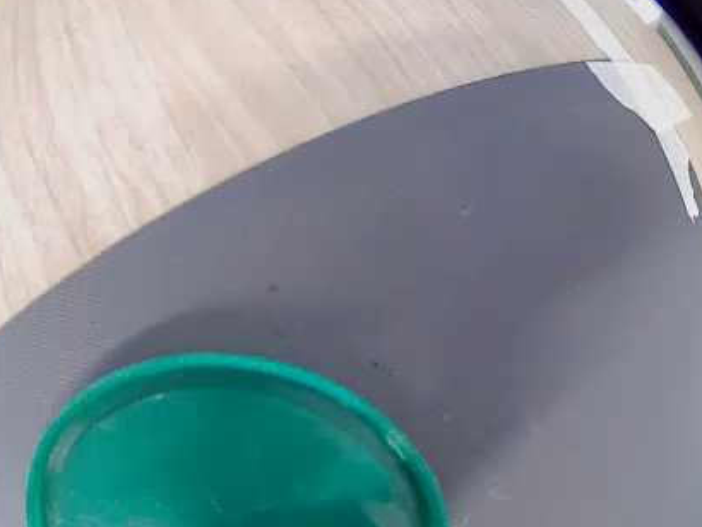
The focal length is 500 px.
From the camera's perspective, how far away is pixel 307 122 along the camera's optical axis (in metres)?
0.12

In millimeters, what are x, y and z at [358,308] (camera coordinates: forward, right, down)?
(110, 2, 10)

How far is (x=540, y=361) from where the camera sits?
0.389 feet

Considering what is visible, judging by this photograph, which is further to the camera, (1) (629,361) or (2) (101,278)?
(1) (629,361)

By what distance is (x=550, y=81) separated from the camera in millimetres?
139

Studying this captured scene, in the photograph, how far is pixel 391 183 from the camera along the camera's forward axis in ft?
0.38

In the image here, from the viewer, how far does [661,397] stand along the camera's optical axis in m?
0.13

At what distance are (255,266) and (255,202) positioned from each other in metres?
0.01

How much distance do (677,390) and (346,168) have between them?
0.15m

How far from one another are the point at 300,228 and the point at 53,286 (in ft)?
0.20

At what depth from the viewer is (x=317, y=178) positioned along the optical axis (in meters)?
0.11

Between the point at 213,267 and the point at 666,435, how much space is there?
17.4cm

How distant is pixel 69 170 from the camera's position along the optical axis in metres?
0.10

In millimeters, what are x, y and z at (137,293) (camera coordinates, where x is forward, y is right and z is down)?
(100, -47, 6)

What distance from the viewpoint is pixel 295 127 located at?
118 millimetres

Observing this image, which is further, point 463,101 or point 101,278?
point 463,101

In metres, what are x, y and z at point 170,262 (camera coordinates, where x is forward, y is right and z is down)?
(0.103, -0.040, -0.001)

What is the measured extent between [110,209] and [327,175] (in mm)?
54

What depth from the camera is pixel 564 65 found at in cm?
14.4

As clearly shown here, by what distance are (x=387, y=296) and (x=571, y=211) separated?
6.6 cm
